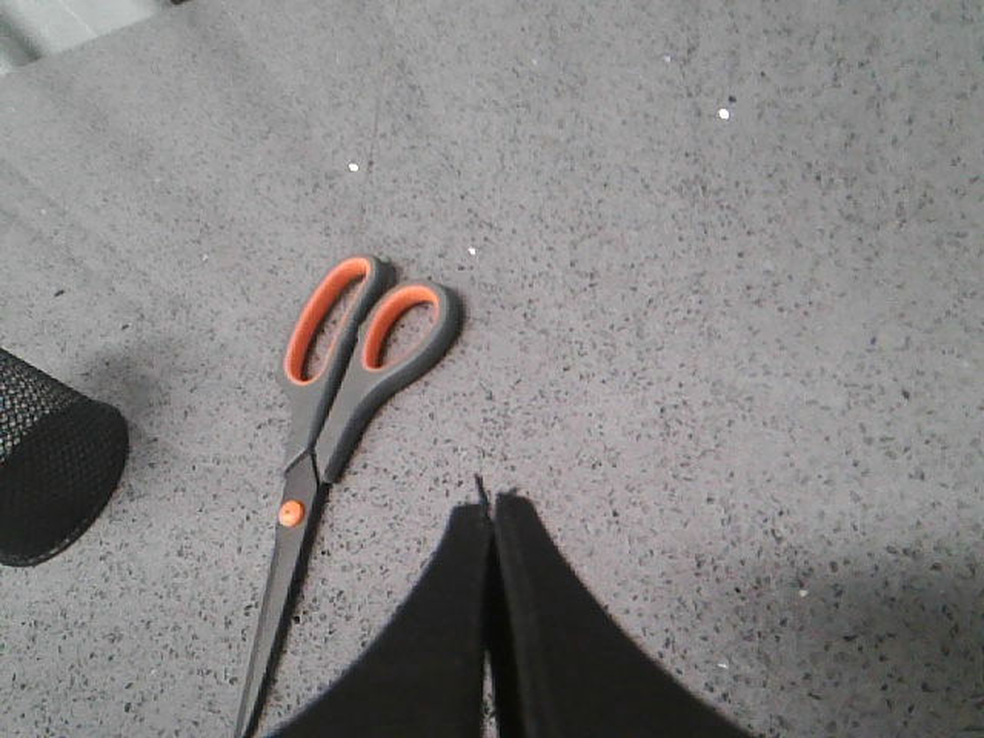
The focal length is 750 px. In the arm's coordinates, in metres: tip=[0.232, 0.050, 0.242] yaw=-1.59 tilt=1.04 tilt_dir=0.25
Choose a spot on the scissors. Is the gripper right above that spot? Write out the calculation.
Scissors: at (331, 400)
Going straight down, the gripper lands at: (692, 700)
Offset right in the image: about -0.123 m
Offset up in the image: about 0.123 m
Image right, in the arm's axes = (cos(yaw), sin(yaw)) = (cos(-1.59), sin(-1.59)) = (-0.019, -1.000)
Image up, in the arm's axes = (-sin(yaw), cos(yaw)) = (1.000, -0.019)
Move = offset right * image right + offset up * image up = -0.123 * (-0.019, -1.000) + 0.123 * (1.000, -0.019) = (0.125, 0.121) m
Target = tip + move = (0.232, 0.050) + (0.125, 0.121) = (0.357, 0.171) m
Distance to move = sqrt(0.125^2 + 0.121^2) = 0.174 m
Lined up (within 0.02 m)? 0.174 >= 0.02, so no
